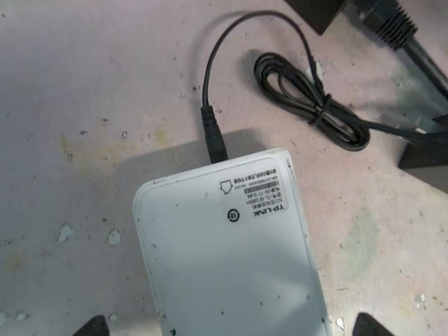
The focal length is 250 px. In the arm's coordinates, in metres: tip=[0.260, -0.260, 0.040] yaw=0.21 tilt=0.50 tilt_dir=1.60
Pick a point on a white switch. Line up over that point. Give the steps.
White switch: at (240, 276)
Where the gripper would land: (223, 312)
Gap right in the image ≈ 0.007 m
Gap up in the image ≈ 0.014 m
Image right, in the arm's axes = (cos(yaw), sin(yaw)) = (cos(0.21), sin(0.21)) = (0.978, 0.208)
Image up, in the arm's axes = (-sin(yaw), cos(yaw)) = (-0.208, 0.978)
Move = gap right × image right + gap up × image up = 0.007 × (0.978, 0.208) + 0.014 × (-0.208, 0.978) = (0.004, 0.015) m
Target = tip + move = (0.260, -0.260) + (0.004, 0.015) = (0.264, -0.245) m
Distance to move = √(0.004² + 0.015²) = 0.016 m
Lined up before moving (within 0.02 m)? 0.016 < 0.02, so yes
